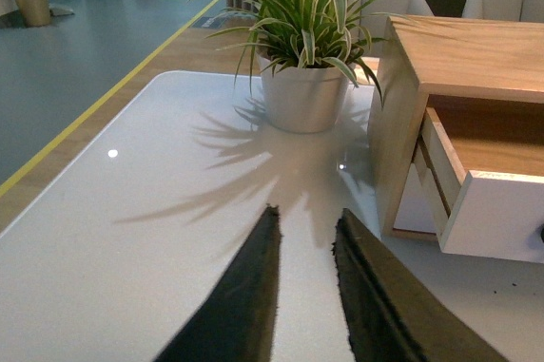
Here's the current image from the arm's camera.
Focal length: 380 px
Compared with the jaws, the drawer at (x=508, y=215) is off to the right.
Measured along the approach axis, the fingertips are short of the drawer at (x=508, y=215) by 13 cm.
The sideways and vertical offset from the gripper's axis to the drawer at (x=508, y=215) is 17 cm to the right and 12 cm down.
